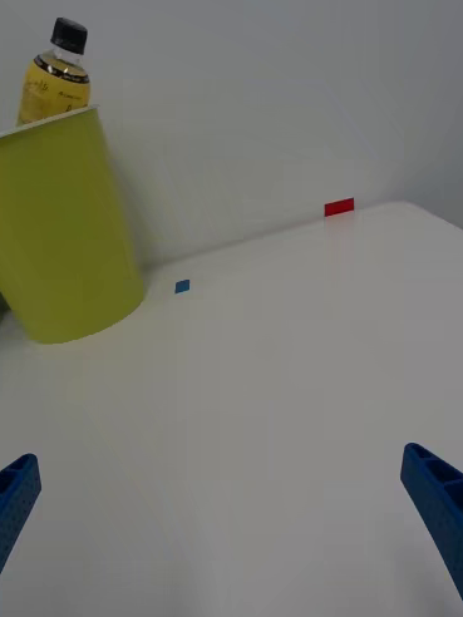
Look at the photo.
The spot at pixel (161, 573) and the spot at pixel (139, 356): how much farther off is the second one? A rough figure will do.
about 23 centimeters
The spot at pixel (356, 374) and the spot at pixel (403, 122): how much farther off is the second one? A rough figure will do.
about 30 centimeters
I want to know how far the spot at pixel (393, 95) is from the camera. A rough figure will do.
about 66 centimeters
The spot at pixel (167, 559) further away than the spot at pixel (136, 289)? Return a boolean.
false
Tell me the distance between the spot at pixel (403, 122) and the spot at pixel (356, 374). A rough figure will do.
about 45 centimeters
